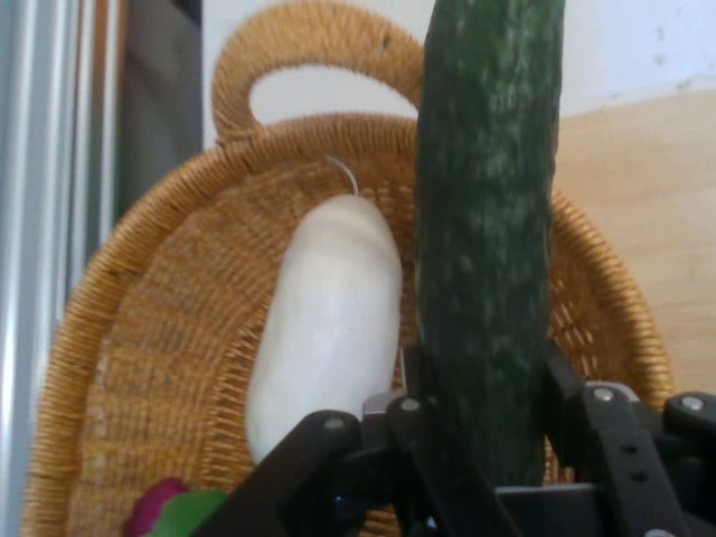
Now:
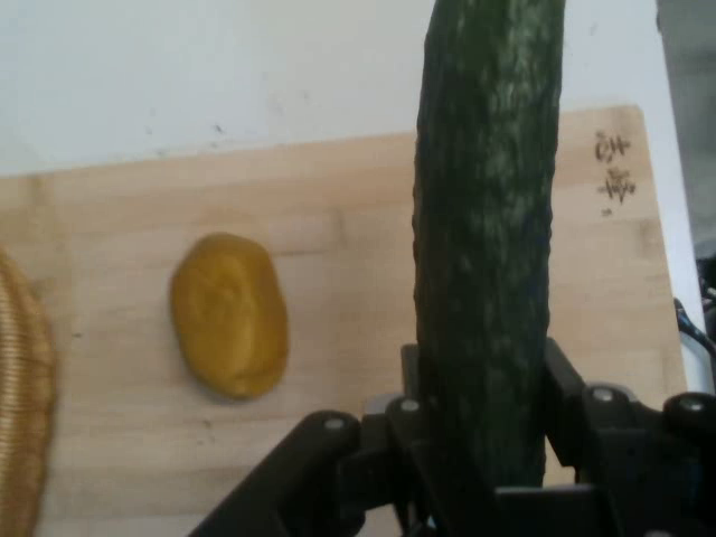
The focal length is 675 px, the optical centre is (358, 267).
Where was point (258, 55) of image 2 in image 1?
out of view
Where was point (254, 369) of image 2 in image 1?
out of view
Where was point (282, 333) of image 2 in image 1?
out of view
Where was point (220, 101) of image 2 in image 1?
out of view
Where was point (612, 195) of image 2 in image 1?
out of view
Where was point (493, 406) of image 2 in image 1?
moved
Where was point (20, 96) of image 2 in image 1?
hidden
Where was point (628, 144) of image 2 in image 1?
out of view
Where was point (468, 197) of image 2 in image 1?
moved
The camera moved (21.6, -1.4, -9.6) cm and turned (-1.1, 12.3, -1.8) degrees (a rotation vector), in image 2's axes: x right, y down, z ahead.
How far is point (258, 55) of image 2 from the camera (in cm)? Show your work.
In image 1: out of view, so can't triangulate
Depth by eye ≈ 42.8 cm
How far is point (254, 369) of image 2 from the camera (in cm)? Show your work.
In image 1: out of view, so can't triangulate
Depth by eye ≈ 34.4 cm
